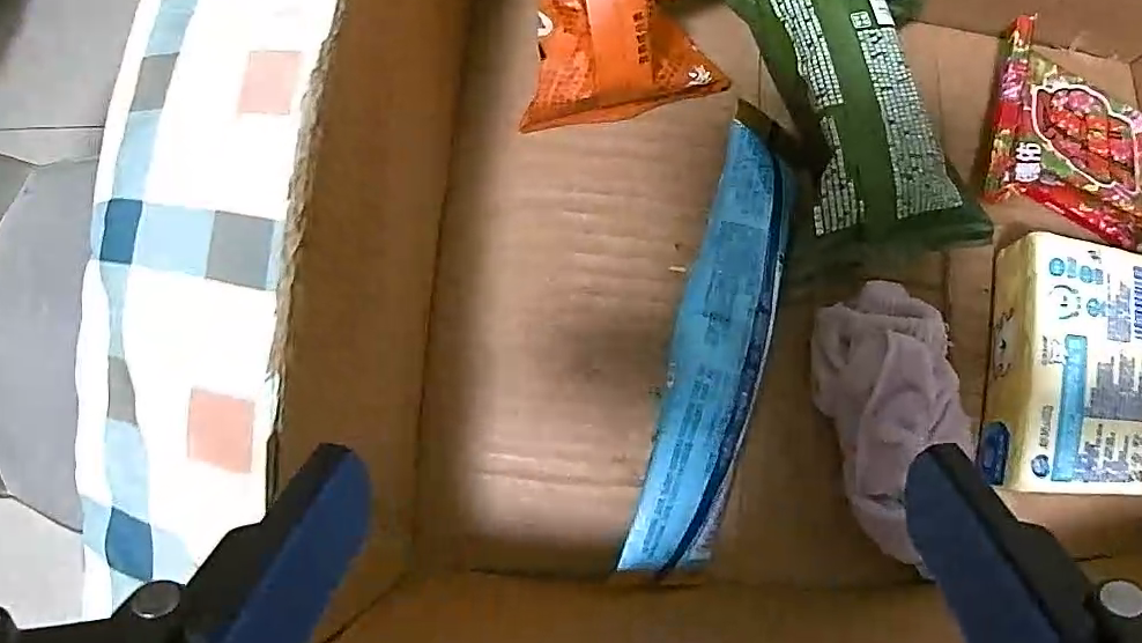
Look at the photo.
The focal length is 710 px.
[request] From the camera's point of view, is the open brown cardboard box at (353,180) or the dark green crisp packet at (867,123) farther away?
[reply] dark green crisp packet
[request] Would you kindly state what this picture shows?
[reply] The picture shows a gripper positioned above an open cardboard box that contains assorted colourful packages and a bunched-up cloth.
[request] How wide must the gripper open to fit around the long blue foil packet at (722,342)? Answer in m. Just the number.
[reply] 0.033
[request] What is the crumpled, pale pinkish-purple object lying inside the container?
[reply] A piece of cloth.
[request] Roughly how long would you say the long blue foil packet at (722,342) is? Answer in m. Just the number.
[reply] 0.160
[request] Estimate the distance between the camera and the crumpled orange snack bag at (618,30). Answer in m. Just the number.
[reply] 0.222
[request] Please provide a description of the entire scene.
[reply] The view looks down into an open cardboard box holding several packaged goods and a crumpled piece of pale cloth. A checked fabric lies outside the box on the left, over a grey tiled floor. Two dark gripper fingers are visible at the lower edge of the view.
